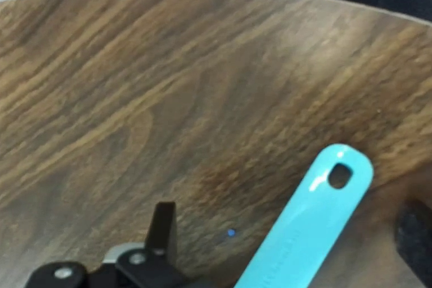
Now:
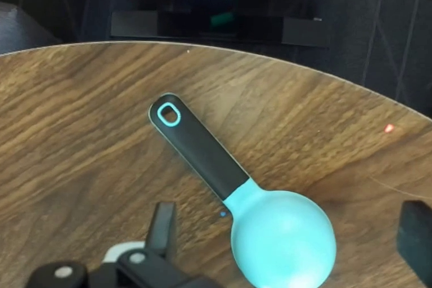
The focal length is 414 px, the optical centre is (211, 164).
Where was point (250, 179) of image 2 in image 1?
moved
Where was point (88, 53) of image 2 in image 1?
[41, 7]
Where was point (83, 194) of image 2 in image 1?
[54, 199]
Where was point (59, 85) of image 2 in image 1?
[11, 55]
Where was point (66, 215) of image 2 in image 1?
[37, 225]
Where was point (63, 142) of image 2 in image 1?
[24, 132]
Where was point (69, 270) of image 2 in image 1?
on the gripper
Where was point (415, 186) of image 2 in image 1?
out of view
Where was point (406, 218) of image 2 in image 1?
on the gripper
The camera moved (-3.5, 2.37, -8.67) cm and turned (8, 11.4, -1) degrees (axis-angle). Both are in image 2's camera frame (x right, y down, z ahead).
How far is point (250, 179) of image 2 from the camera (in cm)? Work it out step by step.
Match in image 1: it moved, so can't triangulate
Depth ≈ 25.5 cm
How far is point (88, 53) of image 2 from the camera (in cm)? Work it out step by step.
Match in image 1: (41, 7)
Lens distortion: small
With the camera's turn undone = (41, 7) rotated by (-8, -11.4, 1) degrees = (-52, 54)
Shift in x = -52 - 88 = -140 px
Pixels from centre = -52 - 211 = -263 px
Depth = (focal length * move right - pixels from centre * move ahead) / shift = (414 * (-3.5) - (-263) * (-8.67)) / (-140) = (-1449 - 2280.21) / (-140) = -3729.21 / (-140) = 26.6 cm
